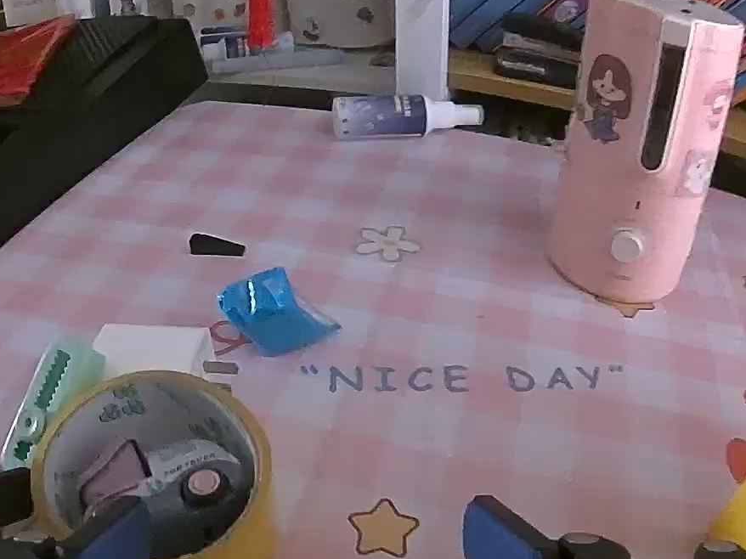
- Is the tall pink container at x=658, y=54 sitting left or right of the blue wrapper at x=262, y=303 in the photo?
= right
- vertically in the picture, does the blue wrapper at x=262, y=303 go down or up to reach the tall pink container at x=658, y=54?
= up
